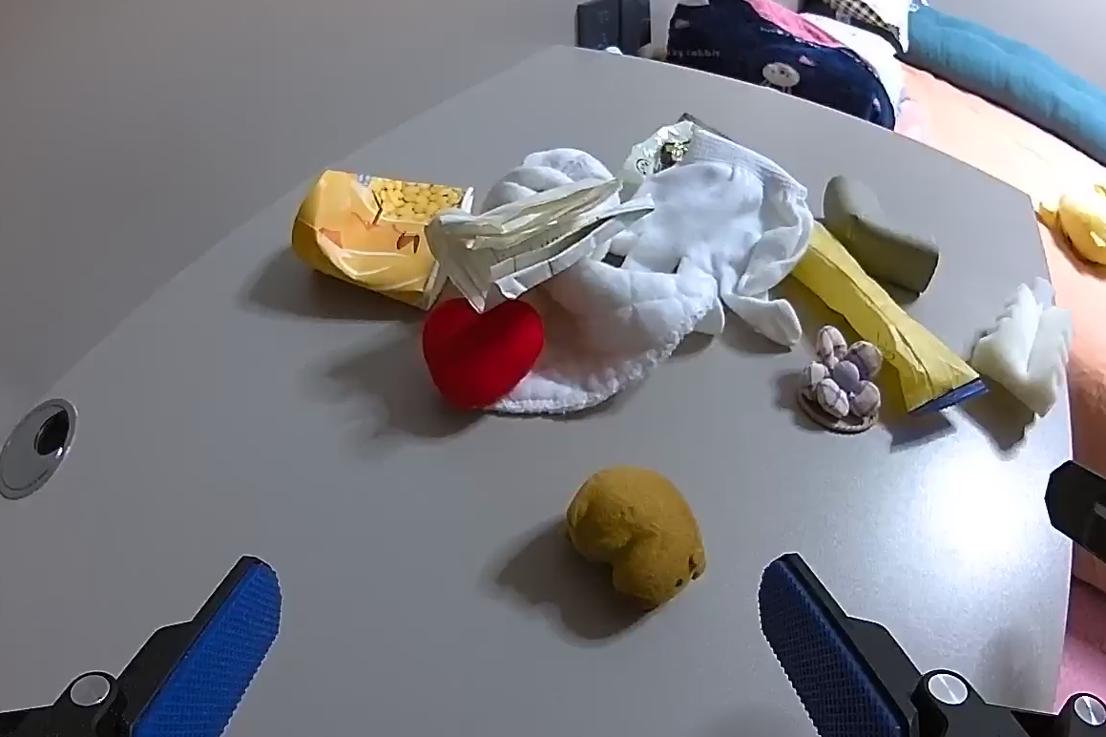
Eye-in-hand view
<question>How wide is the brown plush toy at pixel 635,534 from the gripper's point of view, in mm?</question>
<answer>approximately 45 millimeters</answer>
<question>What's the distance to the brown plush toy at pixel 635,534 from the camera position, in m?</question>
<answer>approximately 0.172 meters</answer>
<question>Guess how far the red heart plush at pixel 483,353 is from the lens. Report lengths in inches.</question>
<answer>approximately 8.8 inches</answer>
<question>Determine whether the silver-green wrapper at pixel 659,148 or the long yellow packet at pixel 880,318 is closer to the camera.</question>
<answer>the long yellow packet</answer>
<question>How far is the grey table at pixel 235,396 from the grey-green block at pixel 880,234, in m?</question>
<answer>approximately 0.335 meters</answer>
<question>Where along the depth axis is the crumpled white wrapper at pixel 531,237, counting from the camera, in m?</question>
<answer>approximately 0.211 meters</answer>
